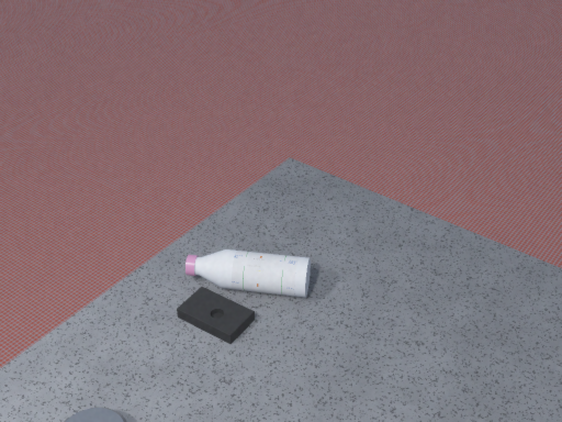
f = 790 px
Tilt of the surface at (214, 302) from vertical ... 90°
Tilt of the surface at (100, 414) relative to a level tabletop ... 1°
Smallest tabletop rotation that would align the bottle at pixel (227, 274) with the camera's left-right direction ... 9°
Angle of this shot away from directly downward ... 53°
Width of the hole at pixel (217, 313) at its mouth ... 2 cm
